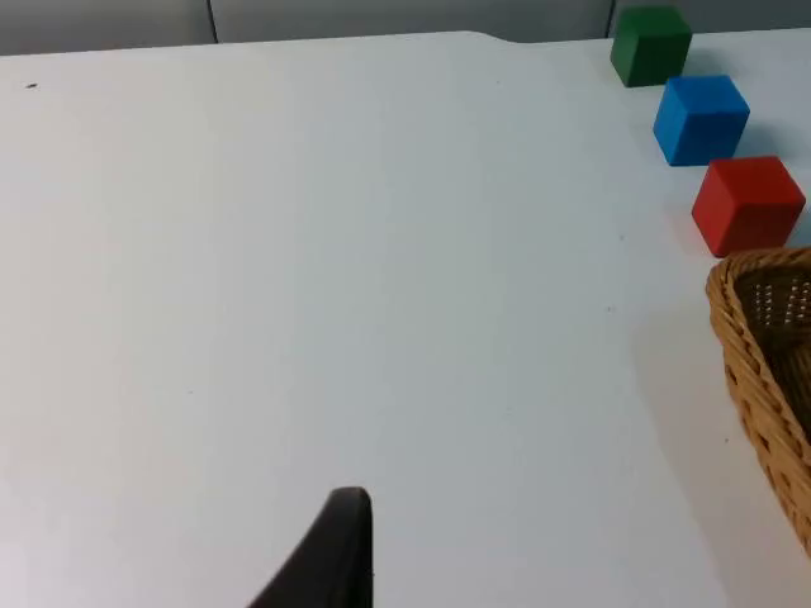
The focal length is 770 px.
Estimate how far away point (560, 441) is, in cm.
45.4
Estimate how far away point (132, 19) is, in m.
0.78
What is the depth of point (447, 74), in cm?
71.6
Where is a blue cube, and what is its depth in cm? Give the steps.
Position in the image: (701, 119)
Opposite edges: (655, 120), (747, 120)
Size in the image = 747 - 655 = 92 px
Physical size ≈ 7.0 cm
Distance = focal length * physical size / size in the image = 770 * 7.0 / 92 = 58.6 cm
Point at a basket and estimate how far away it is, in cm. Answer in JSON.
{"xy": [760, 367], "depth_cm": 42.2}
